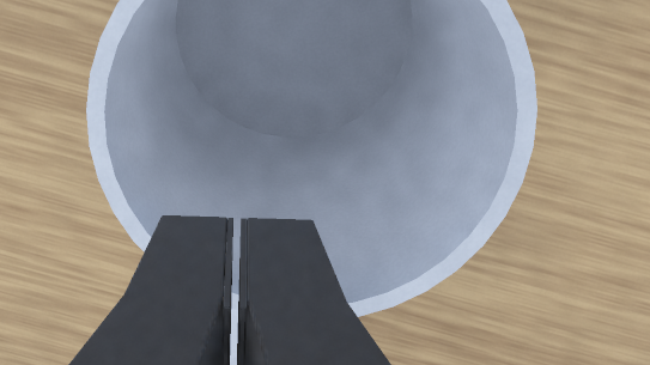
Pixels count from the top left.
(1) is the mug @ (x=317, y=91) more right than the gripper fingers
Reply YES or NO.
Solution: YES
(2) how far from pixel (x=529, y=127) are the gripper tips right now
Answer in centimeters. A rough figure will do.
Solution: approx. 5 centimeters
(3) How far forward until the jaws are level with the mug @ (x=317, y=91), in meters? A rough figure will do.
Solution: approx. 0.10 meters
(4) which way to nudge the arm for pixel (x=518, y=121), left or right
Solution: right
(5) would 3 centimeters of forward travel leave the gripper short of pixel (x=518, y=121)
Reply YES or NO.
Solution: NO
